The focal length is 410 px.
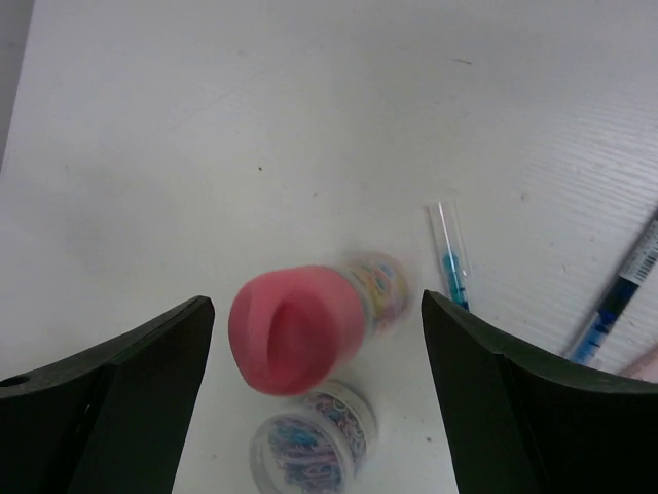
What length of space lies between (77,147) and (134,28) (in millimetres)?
113

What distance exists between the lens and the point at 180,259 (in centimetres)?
30.8

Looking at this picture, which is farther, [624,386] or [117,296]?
[117,296]

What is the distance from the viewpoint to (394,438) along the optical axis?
0.24 meters

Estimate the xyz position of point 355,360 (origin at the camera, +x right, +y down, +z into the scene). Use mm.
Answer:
(15, 69, 254)

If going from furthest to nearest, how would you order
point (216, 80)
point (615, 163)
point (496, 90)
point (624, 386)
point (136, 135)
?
point (136, 135) > point (216, 80) > point (496, 90) > point (615, 163) > point (624, 386)

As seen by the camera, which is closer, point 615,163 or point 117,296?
point 615,163

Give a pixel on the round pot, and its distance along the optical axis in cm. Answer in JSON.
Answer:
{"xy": [314, 453], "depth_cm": 21.8}

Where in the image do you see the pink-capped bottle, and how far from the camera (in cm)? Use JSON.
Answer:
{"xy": [299, 327], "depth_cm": 12.9}

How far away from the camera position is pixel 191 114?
0.30 meters

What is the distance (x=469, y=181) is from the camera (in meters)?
0.22

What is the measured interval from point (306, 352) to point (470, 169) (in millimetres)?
148

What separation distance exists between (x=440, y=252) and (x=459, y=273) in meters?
0.01

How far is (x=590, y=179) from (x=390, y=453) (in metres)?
0.19

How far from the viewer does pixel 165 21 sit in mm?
308

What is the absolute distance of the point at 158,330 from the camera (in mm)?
106

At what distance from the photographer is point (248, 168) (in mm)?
281

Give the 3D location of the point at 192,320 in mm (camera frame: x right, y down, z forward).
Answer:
(-43, 22, 125)

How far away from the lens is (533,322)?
213 millimetres
